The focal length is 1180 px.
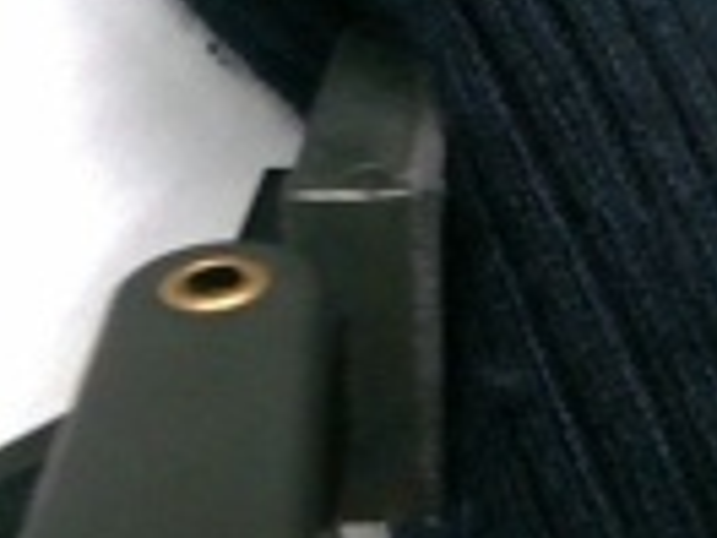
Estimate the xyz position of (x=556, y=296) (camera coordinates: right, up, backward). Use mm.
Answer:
(16, -2, -95)

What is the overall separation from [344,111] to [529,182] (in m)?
0.016

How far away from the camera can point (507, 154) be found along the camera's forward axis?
0.319 feet

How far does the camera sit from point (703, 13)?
98mm

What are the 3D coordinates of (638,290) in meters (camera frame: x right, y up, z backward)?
(0.023, -0.002, -0.094)

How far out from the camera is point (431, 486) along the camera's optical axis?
89 millimetres

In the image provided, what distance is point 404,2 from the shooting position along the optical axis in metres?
0.103

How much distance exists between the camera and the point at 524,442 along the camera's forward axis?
0.096m

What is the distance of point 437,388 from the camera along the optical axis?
0.290ft

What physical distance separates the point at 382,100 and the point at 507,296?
0.019 metres

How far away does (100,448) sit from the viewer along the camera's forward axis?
6.6 centimetres

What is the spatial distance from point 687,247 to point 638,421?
0.015 m

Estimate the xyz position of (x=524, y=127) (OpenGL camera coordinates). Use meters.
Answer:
(0.014, 0.012, -0.097)

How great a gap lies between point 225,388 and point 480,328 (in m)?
0.031

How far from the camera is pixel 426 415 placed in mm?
88

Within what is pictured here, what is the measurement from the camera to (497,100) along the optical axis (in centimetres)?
9.8

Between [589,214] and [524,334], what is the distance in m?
0.011
